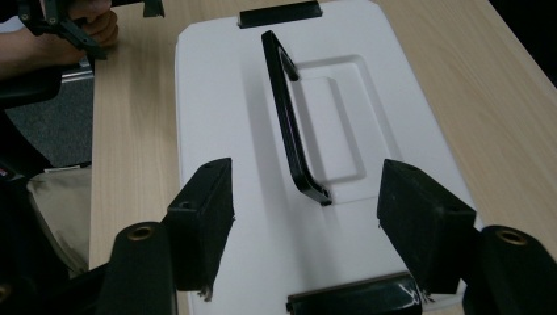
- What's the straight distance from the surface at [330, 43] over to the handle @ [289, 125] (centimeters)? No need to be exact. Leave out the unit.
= 11
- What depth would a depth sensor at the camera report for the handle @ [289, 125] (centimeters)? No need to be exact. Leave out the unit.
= 15
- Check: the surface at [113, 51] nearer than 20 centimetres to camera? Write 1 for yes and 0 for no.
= 0
